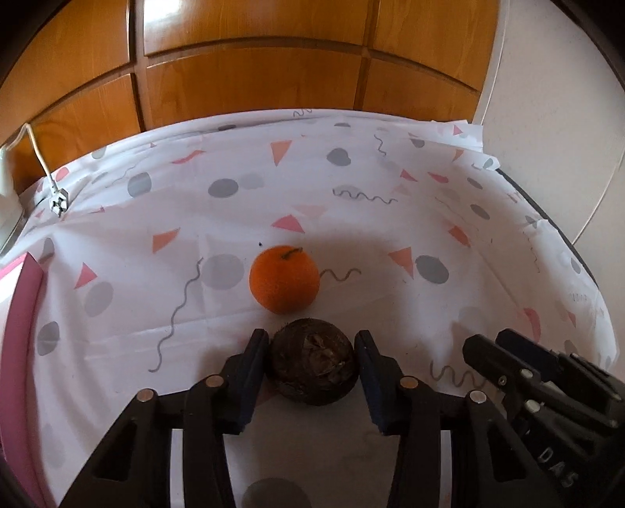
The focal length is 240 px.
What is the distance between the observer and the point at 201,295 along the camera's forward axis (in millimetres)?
139

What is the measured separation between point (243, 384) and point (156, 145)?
0.375 m

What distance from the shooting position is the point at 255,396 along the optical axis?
0.084m

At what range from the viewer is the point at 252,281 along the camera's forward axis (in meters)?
0.126

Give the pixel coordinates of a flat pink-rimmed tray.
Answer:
(22, 313)

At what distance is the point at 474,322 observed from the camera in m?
0.141

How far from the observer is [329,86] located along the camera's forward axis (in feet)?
1.069

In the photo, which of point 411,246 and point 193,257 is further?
point 411,246

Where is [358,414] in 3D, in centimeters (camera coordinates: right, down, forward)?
(2.4, 7.0, 10.2)

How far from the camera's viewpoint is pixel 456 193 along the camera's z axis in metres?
0.265

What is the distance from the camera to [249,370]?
8.4cm

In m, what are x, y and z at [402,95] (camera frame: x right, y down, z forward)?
(0.190, -0.362, 0.366)

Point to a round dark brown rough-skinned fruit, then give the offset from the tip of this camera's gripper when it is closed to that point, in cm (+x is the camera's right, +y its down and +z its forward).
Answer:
(315, 365), offset (0.2, 0.5, -3.4)

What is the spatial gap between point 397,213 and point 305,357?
0.170 meters

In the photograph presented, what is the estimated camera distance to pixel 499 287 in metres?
0.165

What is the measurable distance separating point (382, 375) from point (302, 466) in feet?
0.194

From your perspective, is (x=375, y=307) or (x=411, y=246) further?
(x=411, y=246)

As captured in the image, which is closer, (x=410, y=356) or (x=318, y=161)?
(x=410, y=356)

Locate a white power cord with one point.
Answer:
(39, 160)

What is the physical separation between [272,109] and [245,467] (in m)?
0.445
